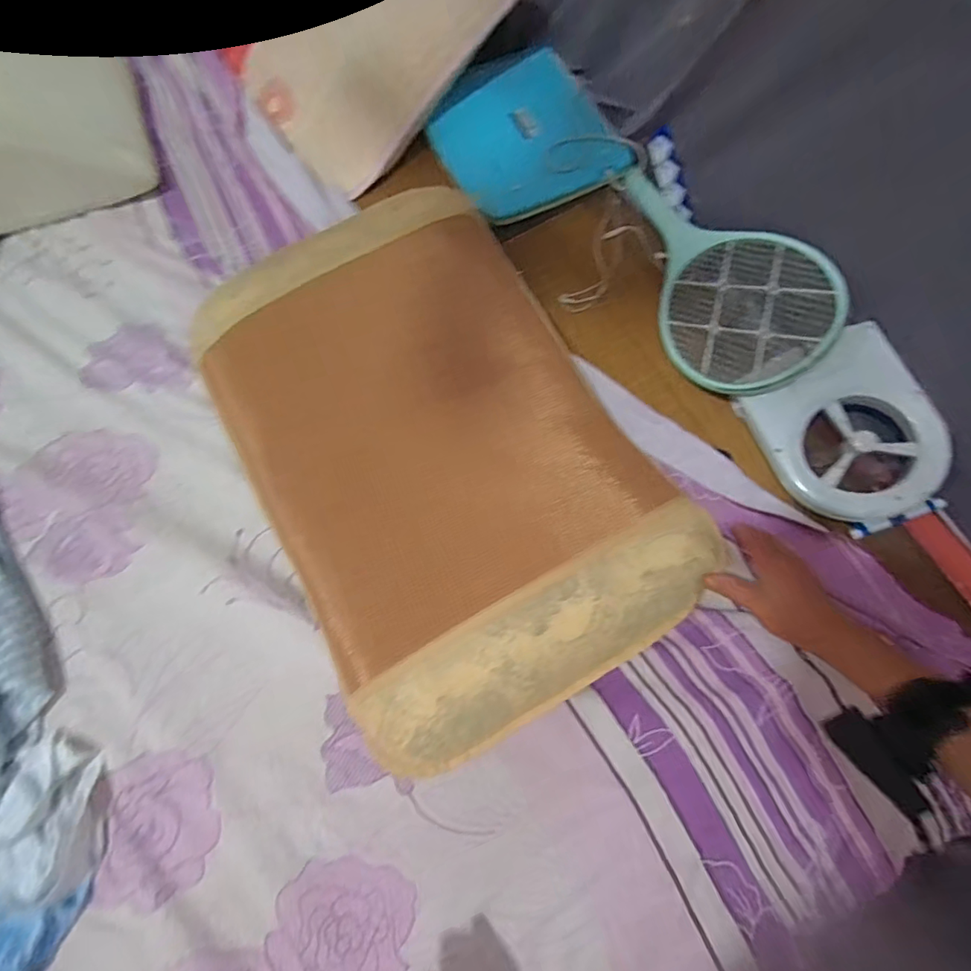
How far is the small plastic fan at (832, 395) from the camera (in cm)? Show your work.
Edges: (815, 364), (914, 514)
Actual size ≈ 21.6 cm
Apparent size = sqrt((914 - 815)^2 + (514 - 364)^2) = 180 px
Focal length ≈ 500 px
Distance = focal length * actual size / apparent size = 500 * 21.6 / 180 = 60.0 cm
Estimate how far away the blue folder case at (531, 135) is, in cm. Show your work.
Edges: (469, 71), (571, 199)
Actual size ≈ 25.2 cm
Apparent size = sqrt((571 - 469)^2 + (199 - 71)^2) = 164 px
Distance = focal length * actual size / apparent size = 500 * 25.2 / 164 = 76.8 cm
